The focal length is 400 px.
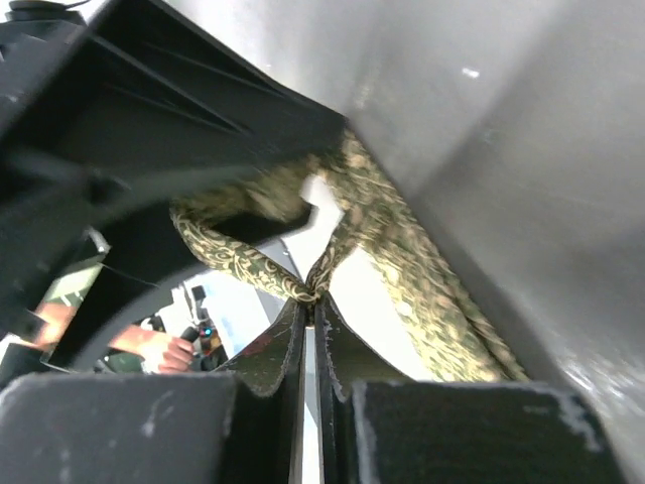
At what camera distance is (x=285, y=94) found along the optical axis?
5.08 inches

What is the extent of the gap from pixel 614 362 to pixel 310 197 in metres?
0.15

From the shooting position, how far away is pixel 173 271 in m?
0.16

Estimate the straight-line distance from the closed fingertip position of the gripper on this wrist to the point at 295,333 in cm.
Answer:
4.9

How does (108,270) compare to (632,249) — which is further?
(108,270)

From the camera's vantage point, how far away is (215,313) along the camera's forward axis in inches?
28.17

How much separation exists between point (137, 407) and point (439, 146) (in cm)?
11.2

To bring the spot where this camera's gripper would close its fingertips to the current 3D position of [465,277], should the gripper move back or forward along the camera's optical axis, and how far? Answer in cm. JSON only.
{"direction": "back", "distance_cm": 1.9}

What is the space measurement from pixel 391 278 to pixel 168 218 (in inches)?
3.85

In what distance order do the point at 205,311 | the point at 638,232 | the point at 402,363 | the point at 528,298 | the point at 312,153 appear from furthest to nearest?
1. the point at 205,311
2. the point at 402,363
3. the point at 312,153
4. the point at 528,298
5. the point at 638,232

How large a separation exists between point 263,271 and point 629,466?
11.6 centimetres

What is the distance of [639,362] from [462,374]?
2.30 inches

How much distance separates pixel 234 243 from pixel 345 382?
9.3cm

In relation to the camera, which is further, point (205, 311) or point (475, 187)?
point (205, 311)

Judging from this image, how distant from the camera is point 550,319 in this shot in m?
0.10

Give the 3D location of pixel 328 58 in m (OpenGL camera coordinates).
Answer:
(0.002, 0.076, -0.161)

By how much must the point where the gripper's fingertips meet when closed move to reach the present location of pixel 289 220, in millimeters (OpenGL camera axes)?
(-11, 32, -31)

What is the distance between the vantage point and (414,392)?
1.32 inches

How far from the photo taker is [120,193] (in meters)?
0.10

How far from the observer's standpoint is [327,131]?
130 mm

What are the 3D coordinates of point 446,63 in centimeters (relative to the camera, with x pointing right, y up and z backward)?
(3.5, 5.1, -10.9)

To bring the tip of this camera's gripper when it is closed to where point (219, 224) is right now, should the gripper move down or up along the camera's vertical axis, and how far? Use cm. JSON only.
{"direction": "up", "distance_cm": 2.9}

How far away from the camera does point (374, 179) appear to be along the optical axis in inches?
6.02

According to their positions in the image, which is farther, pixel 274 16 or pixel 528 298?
pixel 274 16

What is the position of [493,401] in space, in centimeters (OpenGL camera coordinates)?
(1.4, -1.3, -3.3)

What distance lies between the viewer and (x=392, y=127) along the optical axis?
138 millimetres

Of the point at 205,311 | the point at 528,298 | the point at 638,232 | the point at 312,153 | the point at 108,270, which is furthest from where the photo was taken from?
the point at 205,311
